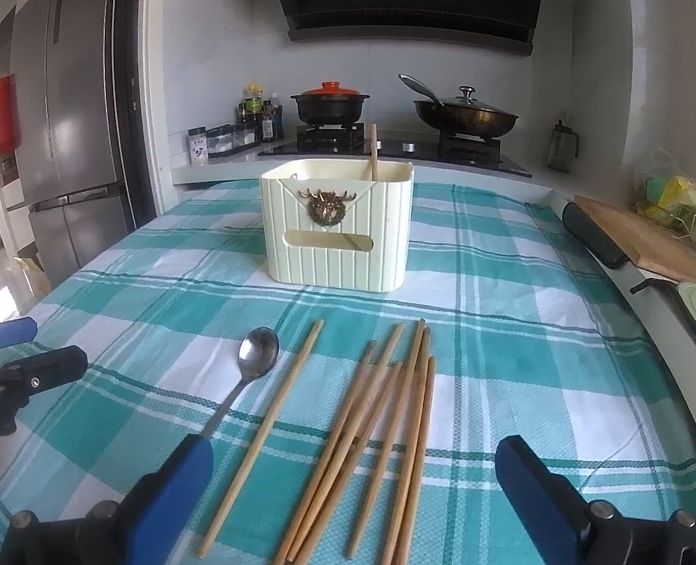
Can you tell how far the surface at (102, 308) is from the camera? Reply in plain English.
Relative to the camera, the surface at (102, 308) sits at a depth of 367 millimeters.
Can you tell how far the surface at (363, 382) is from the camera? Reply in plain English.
Relative to the camera, the surface at (363, 382) sits at a depth of 265 millimeters.
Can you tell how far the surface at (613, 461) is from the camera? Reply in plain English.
Relative to the camera, the surface at (613, 461) sits at a depth of 178 millimeters.
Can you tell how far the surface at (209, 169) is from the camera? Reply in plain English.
Relative to the camera, the surface at (209, 169) sits at a depth of 890 millimeters.
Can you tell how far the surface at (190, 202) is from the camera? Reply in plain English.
Relative to the camera, the surface at (190, 202) sits at a depth of 753 millimeters.
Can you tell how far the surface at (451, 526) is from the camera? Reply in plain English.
Relative to the camera, the surface at (451, 526) sits at a depth of 158 millimeters.
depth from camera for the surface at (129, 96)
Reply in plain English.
In camera coordinates, the surface at (129, 96) has a depth of 732 millimeters.
